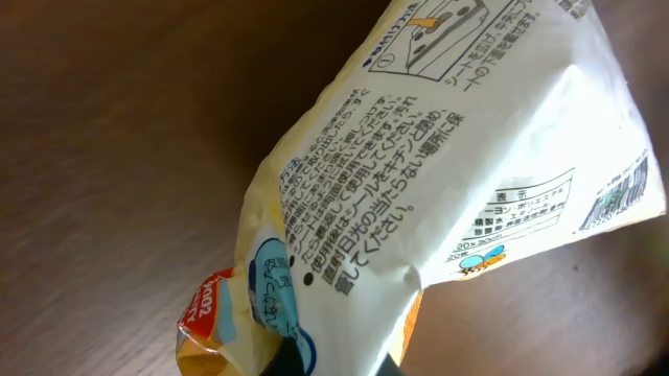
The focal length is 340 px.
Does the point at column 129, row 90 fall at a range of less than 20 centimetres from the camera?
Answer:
Yes.
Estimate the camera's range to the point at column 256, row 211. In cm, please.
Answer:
Close to 9.8 centimetres.
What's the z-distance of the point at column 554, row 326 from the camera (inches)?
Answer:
Around 9.6 inches.
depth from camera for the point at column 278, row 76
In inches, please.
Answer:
Around 5.4 inches.
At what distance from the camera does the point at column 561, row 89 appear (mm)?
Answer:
That's 74 millimetres.
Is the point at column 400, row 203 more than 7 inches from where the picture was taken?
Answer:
No.
